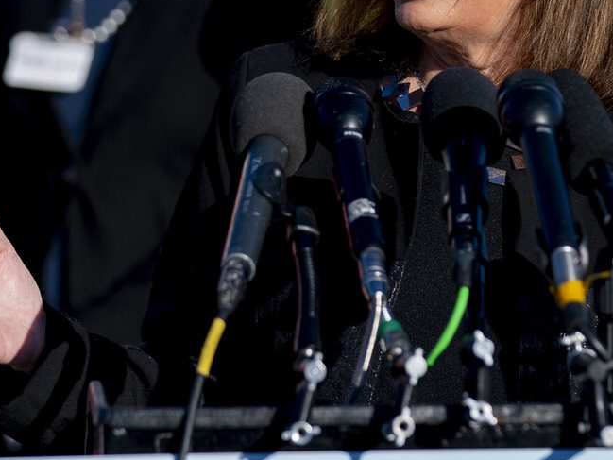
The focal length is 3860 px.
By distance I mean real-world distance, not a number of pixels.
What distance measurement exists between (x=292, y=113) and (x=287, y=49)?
119 centimetres

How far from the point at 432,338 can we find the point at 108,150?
3.73 meters

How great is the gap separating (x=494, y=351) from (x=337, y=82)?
2.91 feet

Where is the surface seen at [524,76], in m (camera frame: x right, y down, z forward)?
(0.25, -0.18, 4.45)

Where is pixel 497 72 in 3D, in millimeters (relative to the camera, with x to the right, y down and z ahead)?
(276, -228, 5585)

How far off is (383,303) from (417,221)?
1.05 metres

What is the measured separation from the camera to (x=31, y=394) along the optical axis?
4.80 meters

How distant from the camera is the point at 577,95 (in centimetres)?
450

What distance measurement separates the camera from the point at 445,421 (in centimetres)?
411

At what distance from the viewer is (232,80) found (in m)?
5.62

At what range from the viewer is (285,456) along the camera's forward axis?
3.95 m

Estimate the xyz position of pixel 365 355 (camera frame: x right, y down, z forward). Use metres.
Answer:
(0.06, 0.14, 4.21)

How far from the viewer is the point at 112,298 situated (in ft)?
27.9

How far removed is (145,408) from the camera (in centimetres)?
417

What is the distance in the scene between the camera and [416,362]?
4.02 m

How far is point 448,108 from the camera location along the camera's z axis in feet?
14.6

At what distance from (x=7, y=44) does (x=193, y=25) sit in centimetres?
47

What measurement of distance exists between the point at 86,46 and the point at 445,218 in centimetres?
444
